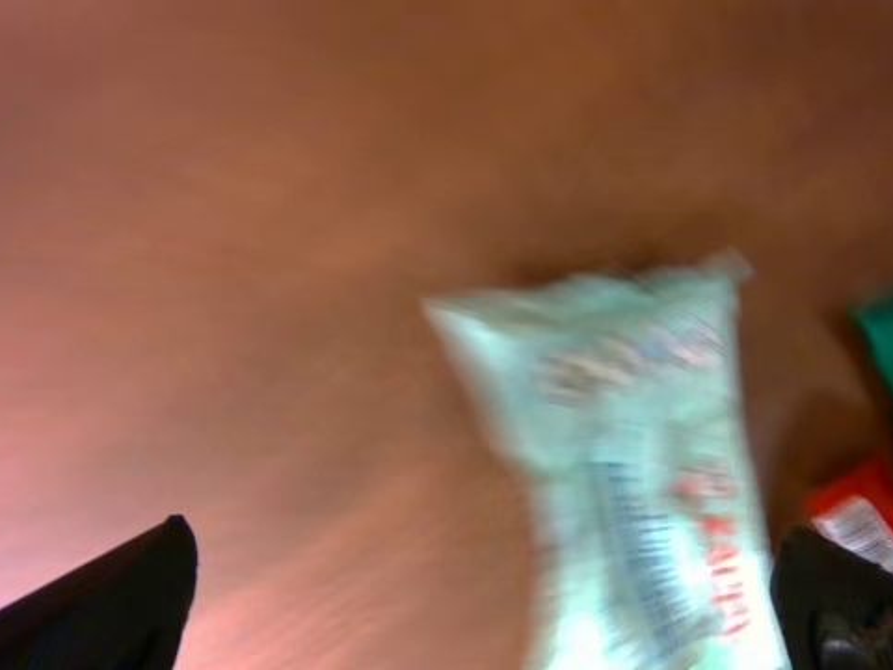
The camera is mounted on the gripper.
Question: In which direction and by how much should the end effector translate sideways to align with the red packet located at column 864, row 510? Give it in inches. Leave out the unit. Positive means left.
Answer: -4.6

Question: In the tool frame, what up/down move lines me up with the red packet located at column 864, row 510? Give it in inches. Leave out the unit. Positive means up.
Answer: -2.1

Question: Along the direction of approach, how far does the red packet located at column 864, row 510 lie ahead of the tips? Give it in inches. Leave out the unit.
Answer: 2.9

